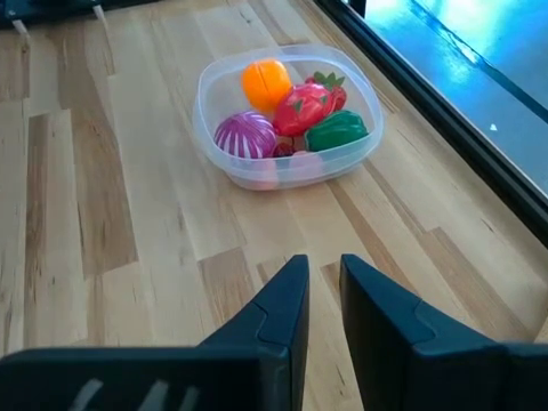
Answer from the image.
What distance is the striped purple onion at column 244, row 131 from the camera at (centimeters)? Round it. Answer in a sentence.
In this image, the depth of the striped purple onion at column 244, row 131 is roughly 34 centimeters.
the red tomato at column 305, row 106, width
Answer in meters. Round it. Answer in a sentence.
The real width of the red tomato at column 305, row 106 is roughly 0.04 meters.
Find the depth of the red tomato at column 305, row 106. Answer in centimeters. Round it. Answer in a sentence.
Along the camera's viewing axis, the red tomato at column 305, row 106 is 35 centimeters out.
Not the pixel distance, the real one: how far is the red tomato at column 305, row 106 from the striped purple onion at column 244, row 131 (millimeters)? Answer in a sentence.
The distance from the red tomato at column 305, row 106 to the striped purple onion at column 244, row 131 is 62 millimeters.
